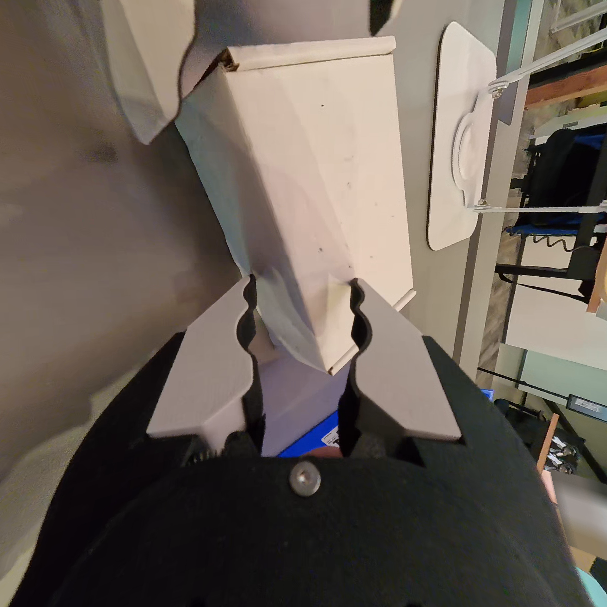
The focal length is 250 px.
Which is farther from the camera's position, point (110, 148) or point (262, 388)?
point (262, 388)

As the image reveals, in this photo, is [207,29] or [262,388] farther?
[262,388]

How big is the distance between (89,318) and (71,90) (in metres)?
0.09

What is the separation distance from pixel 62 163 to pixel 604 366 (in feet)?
17.42

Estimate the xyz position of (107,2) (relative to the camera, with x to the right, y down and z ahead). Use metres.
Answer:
(-0.048, -0.074, 0.062)

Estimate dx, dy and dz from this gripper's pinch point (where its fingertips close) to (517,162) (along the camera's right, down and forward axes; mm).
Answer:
(2363, -1536, 2658)

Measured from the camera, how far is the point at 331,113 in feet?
0.38

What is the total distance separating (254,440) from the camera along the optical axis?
0.19 metres

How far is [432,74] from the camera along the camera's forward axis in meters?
0.25

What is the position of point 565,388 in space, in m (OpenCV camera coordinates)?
(4.051, 1.314, 3.944)

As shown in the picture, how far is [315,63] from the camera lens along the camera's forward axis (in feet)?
0.35

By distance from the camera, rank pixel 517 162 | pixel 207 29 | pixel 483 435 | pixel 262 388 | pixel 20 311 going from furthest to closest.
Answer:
1. pixel 517 162
2. pixel 262 388
3. pixel 207 29
4. pixel 20 311
5. pixel 483 435

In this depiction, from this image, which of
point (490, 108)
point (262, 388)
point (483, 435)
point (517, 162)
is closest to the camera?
point (483, 435)

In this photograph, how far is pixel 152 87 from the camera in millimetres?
81

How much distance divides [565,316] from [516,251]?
1.10m

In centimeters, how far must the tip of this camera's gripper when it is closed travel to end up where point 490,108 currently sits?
41.3

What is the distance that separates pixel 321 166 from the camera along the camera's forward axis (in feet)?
0.39

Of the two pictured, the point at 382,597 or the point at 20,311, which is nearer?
the point at 382,597

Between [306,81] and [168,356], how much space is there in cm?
12.0

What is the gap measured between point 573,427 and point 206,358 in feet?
20.77

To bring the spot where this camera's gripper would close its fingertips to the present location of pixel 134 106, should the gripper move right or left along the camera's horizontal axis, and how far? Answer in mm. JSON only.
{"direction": "left", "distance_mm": 58}

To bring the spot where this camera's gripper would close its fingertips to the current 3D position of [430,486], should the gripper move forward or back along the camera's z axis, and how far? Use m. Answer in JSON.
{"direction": "back", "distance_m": 0.104}

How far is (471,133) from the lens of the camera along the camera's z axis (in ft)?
1.02

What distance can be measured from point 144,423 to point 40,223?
97 mm

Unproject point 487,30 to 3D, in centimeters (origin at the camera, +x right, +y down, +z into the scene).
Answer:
(22.4, -33.2, 31.0)

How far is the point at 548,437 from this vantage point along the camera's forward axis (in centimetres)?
183.6

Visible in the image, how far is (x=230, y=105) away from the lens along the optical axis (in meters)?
0.09
